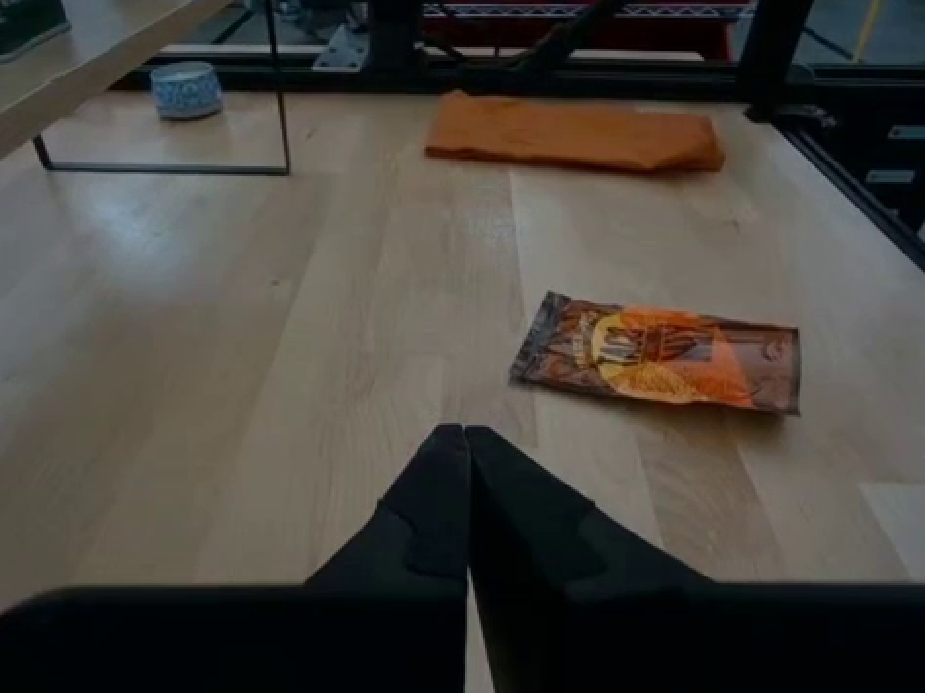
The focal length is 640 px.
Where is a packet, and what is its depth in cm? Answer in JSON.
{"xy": [605, 349], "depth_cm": 31.6}
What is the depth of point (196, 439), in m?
0.28
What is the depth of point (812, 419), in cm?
28.5
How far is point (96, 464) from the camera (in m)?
0.27
